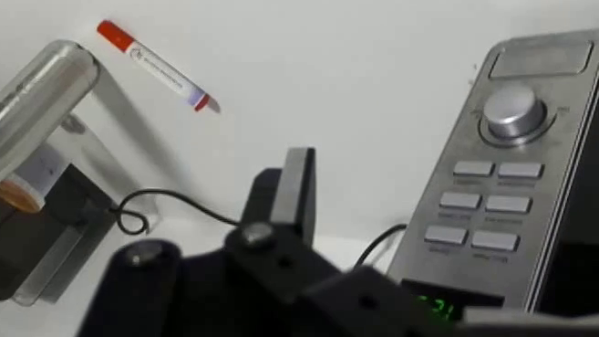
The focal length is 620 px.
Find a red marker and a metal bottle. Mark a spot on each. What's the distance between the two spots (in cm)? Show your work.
Red marker: at (154, 65), depth ≈ 68.3 cm
Metal bottle: at (9, 136), depth ≈ 68.6 cm
Offset across the image ≈ 17.8 cm
Depth offset = 68.6 - 68.3 = 0.3 cm
Total distance = √(offset across the image² + depth offset²) = √(17.8² + 0.3²) = 17.8 cm
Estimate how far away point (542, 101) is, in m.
0.35
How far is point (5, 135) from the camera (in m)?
0.68
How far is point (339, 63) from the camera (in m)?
0.54
